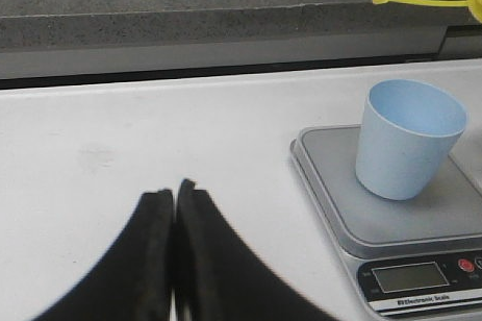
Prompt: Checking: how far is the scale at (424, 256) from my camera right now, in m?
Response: 0.41 m

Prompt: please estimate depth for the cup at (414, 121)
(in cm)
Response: 44 cm

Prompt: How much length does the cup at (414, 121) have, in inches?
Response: 4 in

